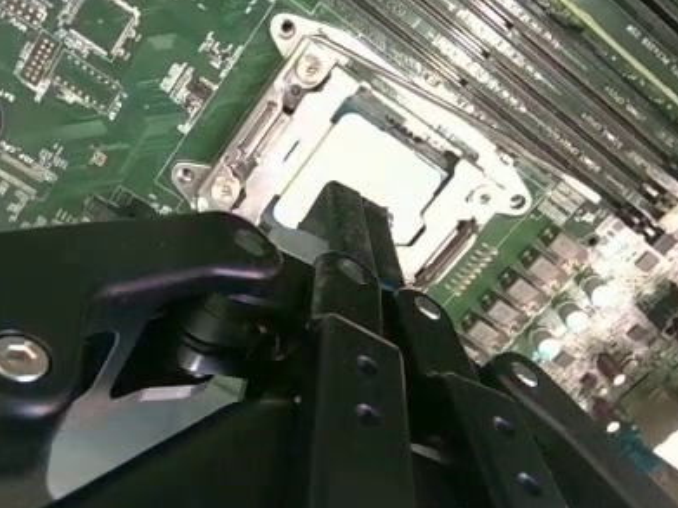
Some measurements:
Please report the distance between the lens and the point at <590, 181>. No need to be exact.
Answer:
23 cm
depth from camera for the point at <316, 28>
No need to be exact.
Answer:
20 cm
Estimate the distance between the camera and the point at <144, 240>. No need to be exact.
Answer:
10 cm
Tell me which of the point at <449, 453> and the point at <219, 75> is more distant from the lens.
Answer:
The point at <219, 75>
